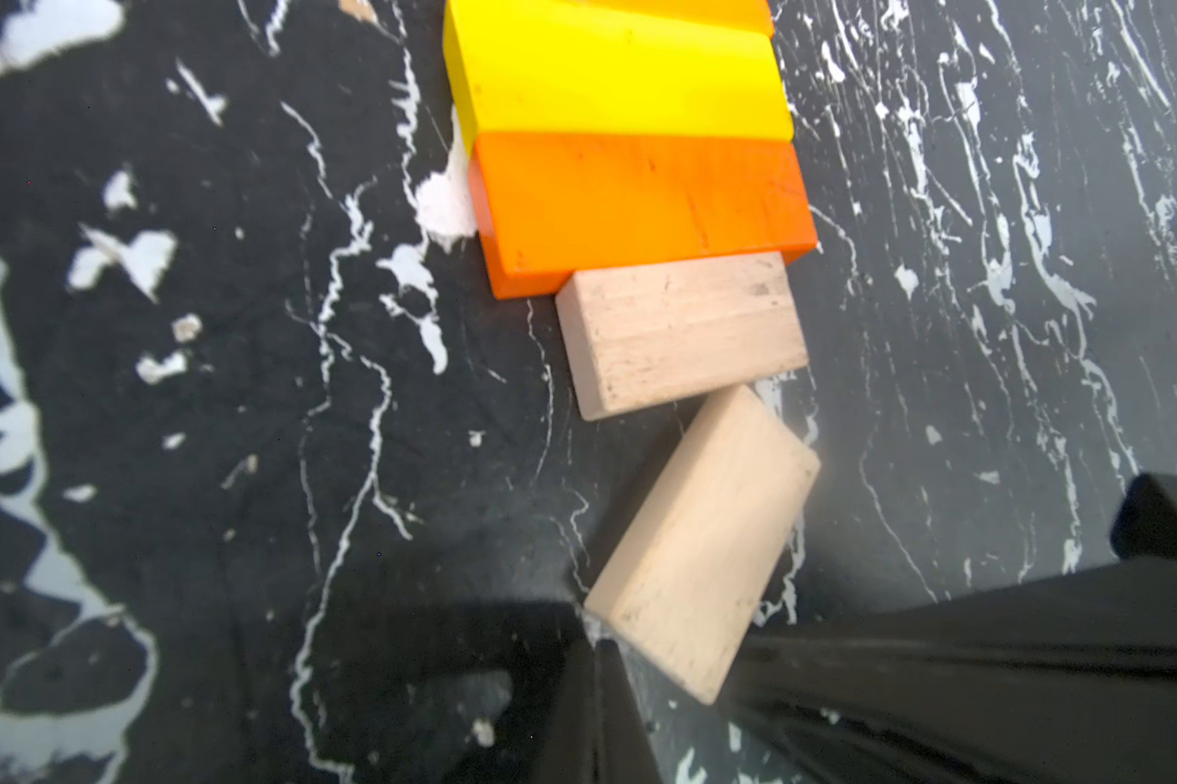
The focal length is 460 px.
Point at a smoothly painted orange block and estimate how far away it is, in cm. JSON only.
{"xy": [643, 203], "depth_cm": 10.3}
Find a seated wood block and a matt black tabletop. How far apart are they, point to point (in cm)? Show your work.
Seated wood block: pixel (681, 333), depth ≈ 10.3 cm
Matt black tabletop: pixel (236, 500), depth ≈ 8.1 cm
Difference in the image plane ≈ 8.8 cm
Depth difference = 10.3 - 8.1 = 2.2 cm
Straight-line distance = √(difference in the image plane² + depth difference²) = √(8.8² + 2.2²) = 9.1 cm
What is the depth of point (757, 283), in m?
0.11
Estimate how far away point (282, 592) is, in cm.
8.2
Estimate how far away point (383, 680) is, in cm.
8.6
